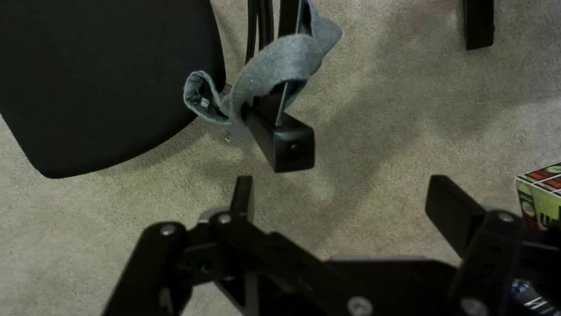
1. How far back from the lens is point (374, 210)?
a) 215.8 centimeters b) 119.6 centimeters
b
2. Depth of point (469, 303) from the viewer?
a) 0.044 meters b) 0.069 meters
b
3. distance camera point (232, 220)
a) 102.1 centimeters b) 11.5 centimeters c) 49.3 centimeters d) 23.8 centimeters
b
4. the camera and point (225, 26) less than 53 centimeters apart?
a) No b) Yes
a
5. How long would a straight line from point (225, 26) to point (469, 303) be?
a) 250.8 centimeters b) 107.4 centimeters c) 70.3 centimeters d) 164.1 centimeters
b
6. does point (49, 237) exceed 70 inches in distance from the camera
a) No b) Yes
a
